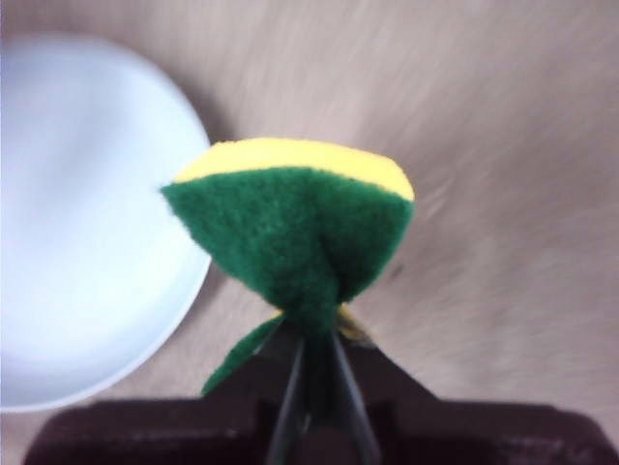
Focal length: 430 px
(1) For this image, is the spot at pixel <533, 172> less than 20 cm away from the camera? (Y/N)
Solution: N.
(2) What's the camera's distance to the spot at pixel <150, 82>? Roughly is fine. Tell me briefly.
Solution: Roughly 24 cm from the viewpoint.
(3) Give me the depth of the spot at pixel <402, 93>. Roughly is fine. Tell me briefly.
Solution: About 25 cm.
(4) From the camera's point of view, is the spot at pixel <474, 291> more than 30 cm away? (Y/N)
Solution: N.
